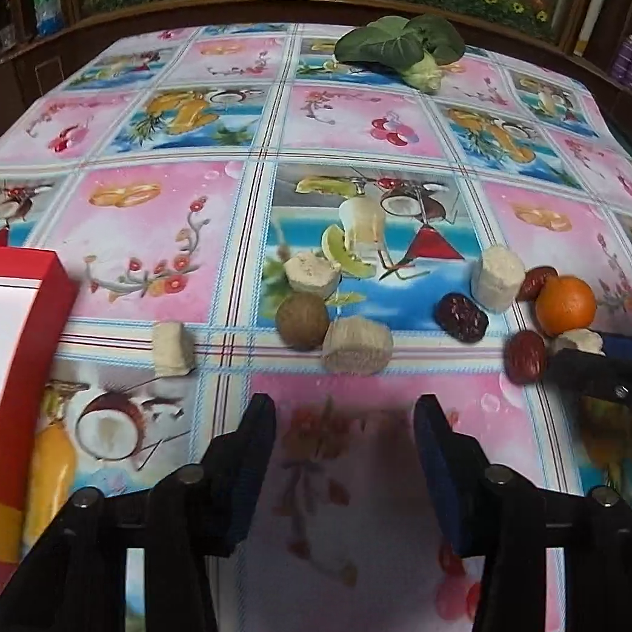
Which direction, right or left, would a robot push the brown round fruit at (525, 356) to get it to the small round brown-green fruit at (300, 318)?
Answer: left
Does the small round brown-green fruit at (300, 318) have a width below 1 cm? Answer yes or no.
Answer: No.
